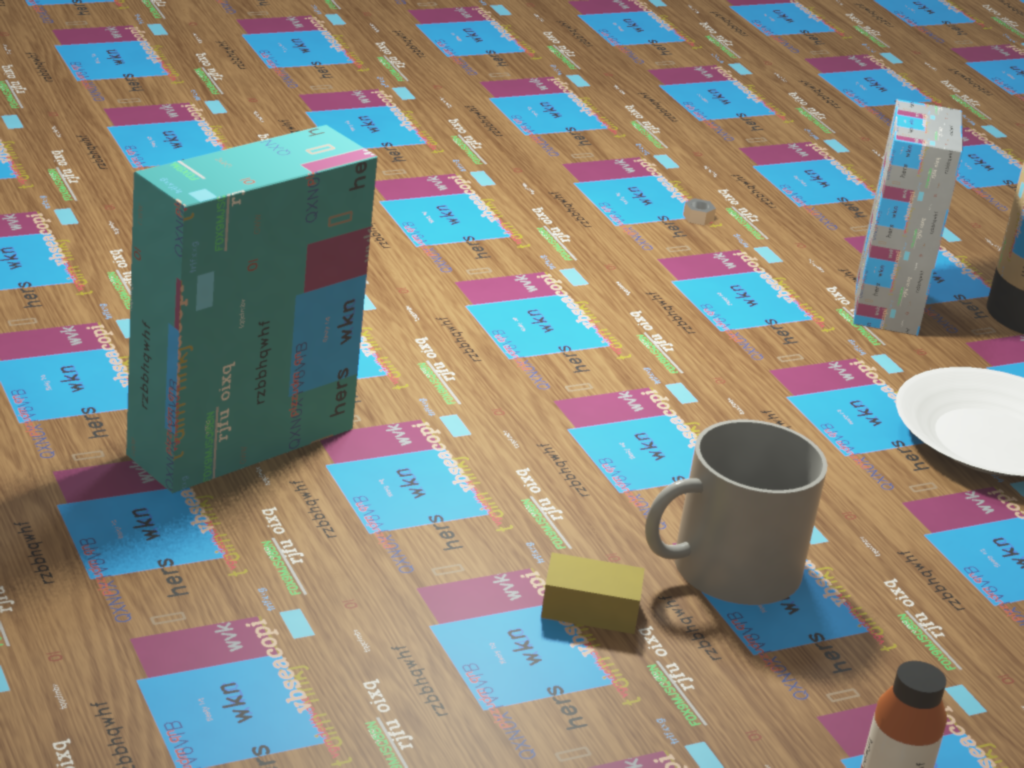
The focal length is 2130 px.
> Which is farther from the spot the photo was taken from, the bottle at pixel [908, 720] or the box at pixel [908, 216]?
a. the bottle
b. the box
b.
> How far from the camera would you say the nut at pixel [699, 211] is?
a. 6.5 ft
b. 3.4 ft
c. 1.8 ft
a.
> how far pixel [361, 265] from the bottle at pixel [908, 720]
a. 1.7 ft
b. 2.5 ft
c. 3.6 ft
a.
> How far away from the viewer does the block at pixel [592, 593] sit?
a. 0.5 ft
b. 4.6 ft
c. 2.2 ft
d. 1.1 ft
b.
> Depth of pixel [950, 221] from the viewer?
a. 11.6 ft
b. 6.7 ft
b.
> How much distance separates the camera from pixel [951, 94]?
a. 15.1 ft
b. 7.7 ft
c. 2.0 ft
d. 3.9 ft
b.
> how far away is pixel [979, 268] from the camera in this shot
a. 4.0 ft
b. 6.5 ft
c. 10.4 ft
b.
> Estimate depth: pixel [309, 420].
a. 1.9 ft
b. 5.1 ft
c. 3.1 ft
b.
